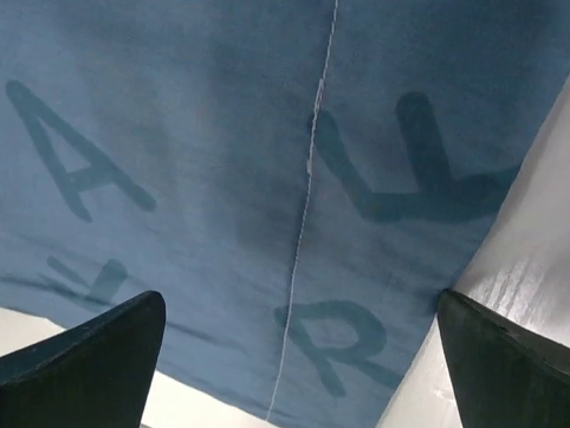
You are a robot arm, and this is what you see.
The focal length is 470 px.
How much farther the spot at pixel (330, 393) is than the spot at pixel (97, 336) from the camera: 10.0cm.
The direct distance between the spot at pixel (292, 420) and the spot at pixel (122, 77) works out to 18.4cm.
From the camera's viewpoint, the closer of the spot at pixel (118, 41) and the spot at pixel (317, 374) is the spot at pixel (118, 41).
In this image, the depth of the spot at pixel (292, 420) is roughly 23.6cm.
